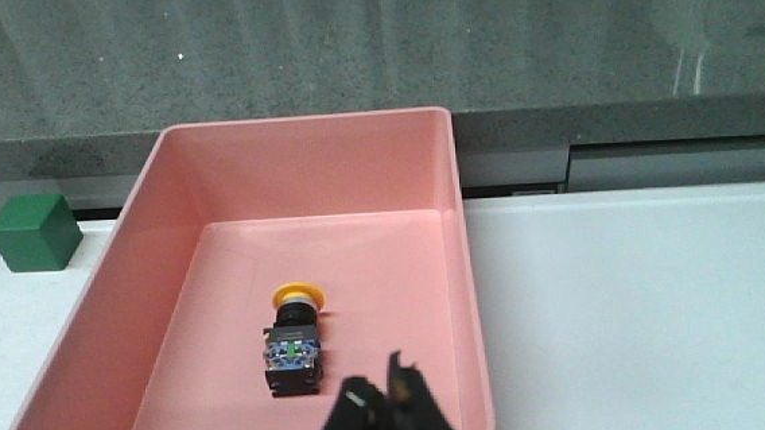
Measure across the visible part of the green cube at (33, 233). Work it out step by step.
Actual span ≈ 6.6 cm
Edges: (32, 194), (35, 270)
Span in pixels = sqrt((35 - 32)^2 + (270 - 194)^2) = 76 px
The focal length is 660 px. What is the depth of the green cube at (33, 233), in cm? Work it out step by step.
Distance from the camera = focal length * actual span / span in pixels = 660 * 6.6 / 76 = 57.3 cm
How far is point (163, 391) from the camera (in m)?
0.467
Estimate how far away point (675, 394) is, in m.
0.436
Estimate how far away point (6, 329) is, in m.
0.536
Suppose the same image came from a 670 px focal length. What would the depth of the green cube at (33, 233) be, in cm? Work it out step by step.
Distance from the camera = focal length * actual span / span in pixels = 670 * 6.6 / 76 = 58.2 cm
